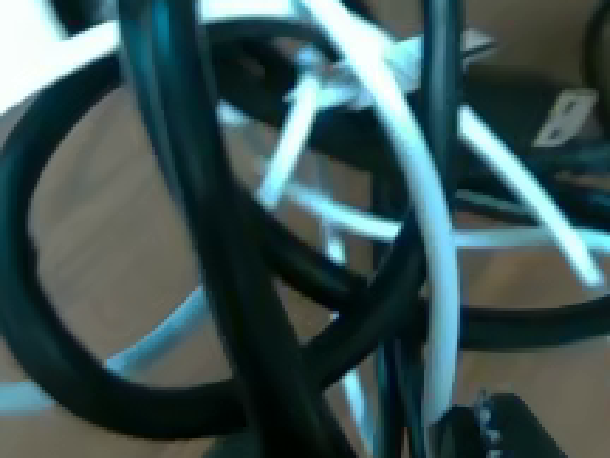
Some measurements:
Input: Give me the range from the camera to the spot at (55, 230). Measure in millimetres. Roughly is fine.
Output: 503 mm
Input: Has the spot at (487, 35) got more than 710 mm of space between it and the camera?
Output: no
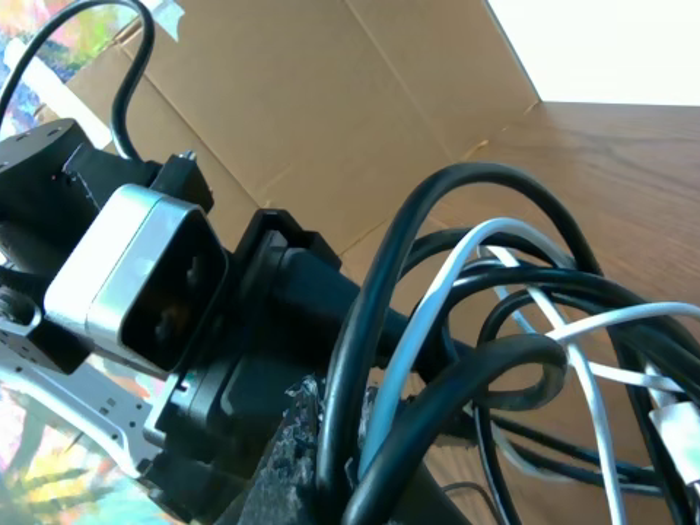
Input: Give me the range from the camera to the cardboard panel at (306, 101). Measure in millimetres. Roughly is fine.
Output: 932 mm
Input: Has the spot at (150, 153) got more than 2000 mm of space between it and the camera?
Output: no
